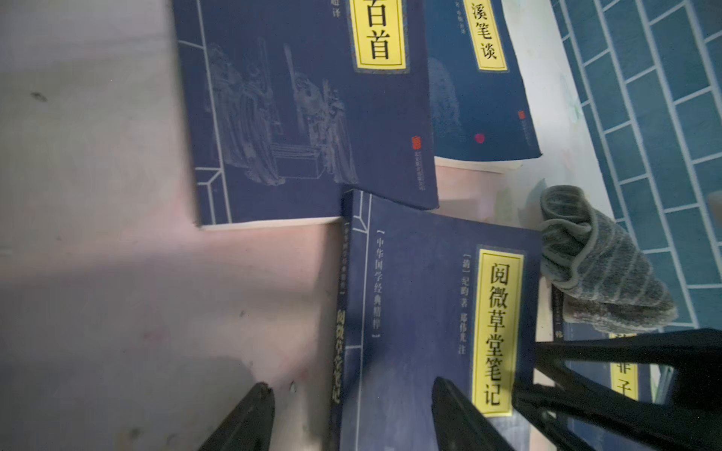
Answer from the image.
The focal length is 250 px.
How far ahead of the fingertips is the cloth at column 598, row 270, measured along the gripper's pointing direction? Answer: 120 millimetres
Which way must you shift to be aligned with the cloth at column 598, row 270: left or right? Answer: right
